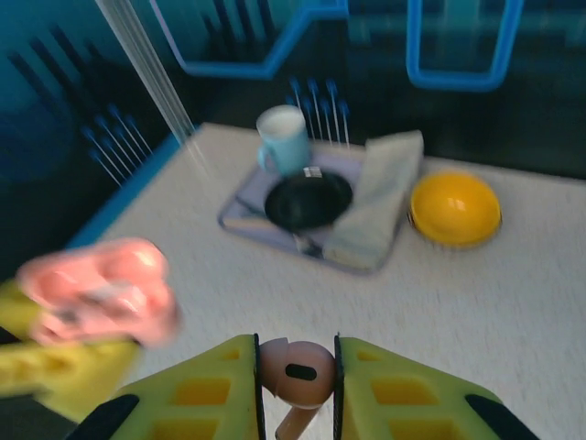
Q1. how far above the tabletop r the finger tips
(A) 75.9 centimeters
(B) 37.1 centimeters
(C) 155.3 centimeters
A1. (B) 37.1 centimeters

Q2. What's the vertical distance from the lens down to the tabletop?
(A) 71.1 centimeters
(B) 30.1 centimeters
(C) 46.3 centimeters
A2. (C) 46.3 centimeters

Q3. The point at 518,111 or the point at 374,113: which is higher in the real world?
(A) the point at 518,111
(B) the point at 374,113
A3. (A) the point at 518,111

